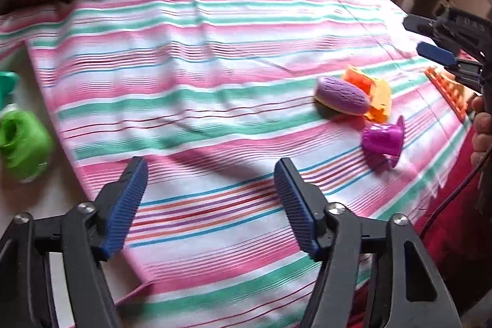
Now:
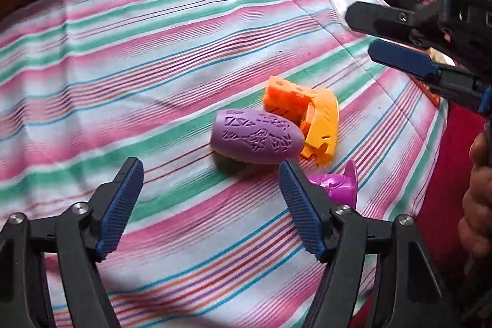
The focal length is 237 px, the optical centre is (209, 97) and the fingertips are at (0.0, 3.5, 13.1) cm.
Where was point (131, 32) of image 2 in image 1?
[250, 19]
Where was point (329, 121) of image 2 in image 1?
[385, 96]
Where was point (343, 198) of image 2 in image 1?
[397, 139]
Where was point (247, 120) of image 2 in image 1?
[338, 82]
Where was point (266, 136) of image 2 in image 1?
[350, 93]
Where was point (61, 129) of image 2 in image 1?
[206, 68]
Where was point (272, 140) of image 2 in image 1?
[353, 96]
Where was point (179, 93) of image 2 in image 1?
[290, 63]
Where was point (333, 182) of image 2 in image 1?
[389, 127]
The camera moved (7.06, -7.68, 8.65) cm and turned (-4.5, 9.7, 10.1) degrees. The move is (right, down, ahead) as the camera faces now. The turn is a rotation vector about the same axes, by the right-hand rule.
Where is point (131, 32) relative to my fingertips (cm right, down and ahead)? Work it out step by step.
Same point in image 1: (250, 19)
Lens distortion: too large to triangulate
Estimated depth ≈ 25.4 cm
Right of the camera ≈ -9.0 cm
Down from the camera ≈ -7.4 cm
From the fingertips = (right, down, depth) - fingertips = (-9.0, -7.4, 25.4) - (0.0, 3.5, 13.1) = (-9.0, -10.9, 12.3) cm
Between the fingers? no
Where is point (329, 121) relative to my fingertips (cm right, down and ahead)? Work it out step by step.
Same point in image 1: (385, 96)
Lens distortion: too large to triangulate
Estimated depth ≈ 18.5 cm
Right of the camera ≈ 10.3 cm
Down from the camera ≈ 2.0 cm
From the fingertips = (right, down, depth) - fingertips = (10.3, 2.0, 18.5) - (0.0, 3.5, 13.1) = (10.3, -1.5, 5.4) cm
Between the fingers? no
